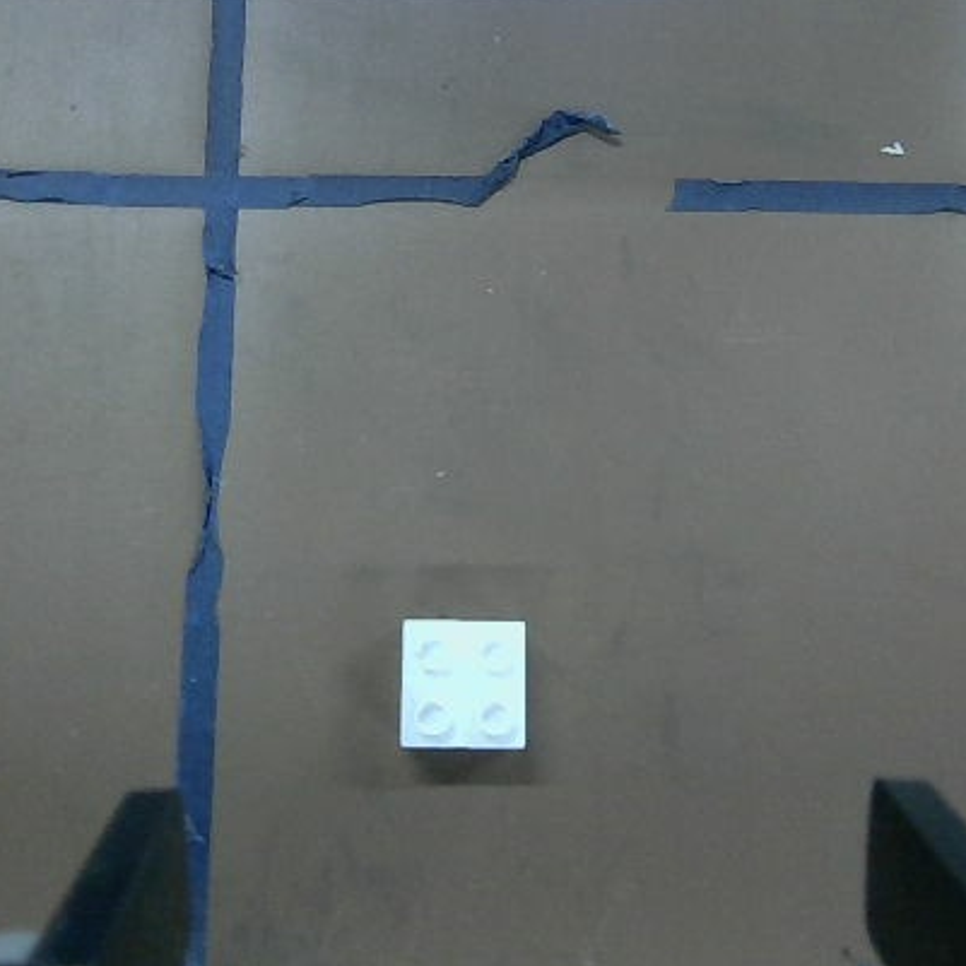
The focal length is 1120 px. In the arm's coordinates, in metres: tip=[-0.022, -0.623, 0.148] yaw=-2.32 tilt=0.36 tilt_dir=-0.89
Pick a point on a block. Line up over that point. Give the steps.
Block: pixel (463, 668)
Where the gripper would land: (461, 757)
Gap right in the image ≈ -0.001 m
Gap up in the image ≈ 0.023 m
Image right, in the arm's axes = (cos(yaw), sin(yaw)) = (cos(-2.32), sin(-2.32)) = (-0.681, -0.732)
Image up, in the arm's axes = (-sin(yaw), cos(yaw)) = (0.732, -0.681)
Move = gap right * image right + gap up * image up = -0.001 * (-0.681, -0.732) + 0.023 * (0.732, -0.681) = (0.018, -0.015) m
New position = tip + move = (-0.022, -0.623) + (0.018, -0.015) = (-0.004, -0.638) m
Distance to move = sqrt(0.018^2 + (-0.015)^2) = 0.023 m
Lined up already (within 0.02 m)? 0.023 >= 0.02, so no
